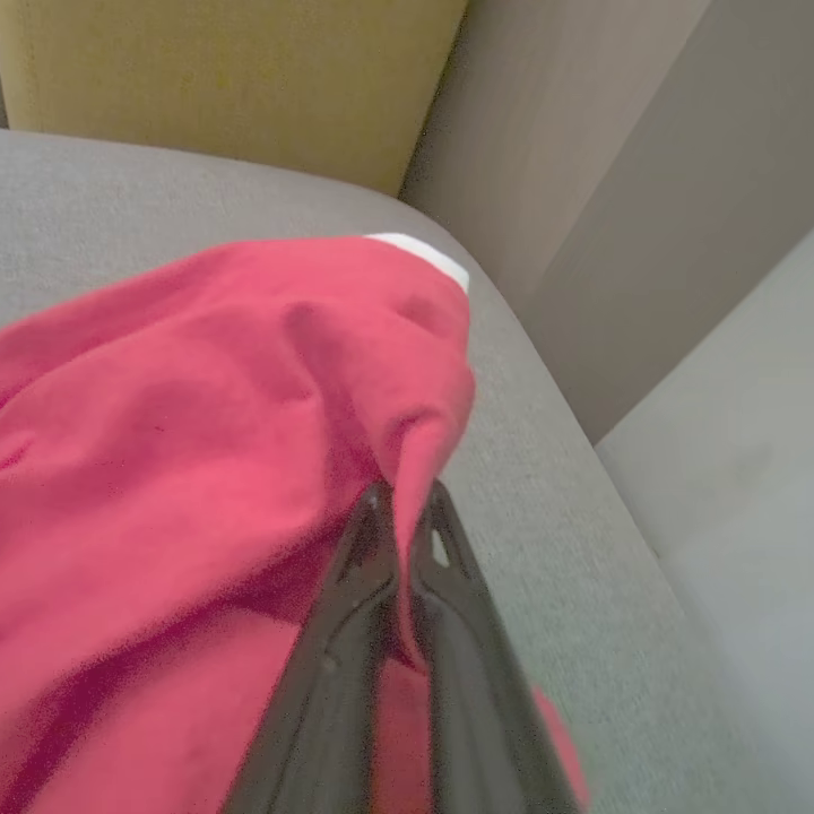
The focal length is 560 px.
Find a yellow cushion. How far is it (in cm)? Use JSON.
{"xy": [288, 83], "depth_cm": 37.3}
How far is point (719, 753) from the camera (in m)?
0.188
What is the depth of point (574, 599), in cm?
20.9
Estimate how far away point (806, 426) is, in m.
0.383
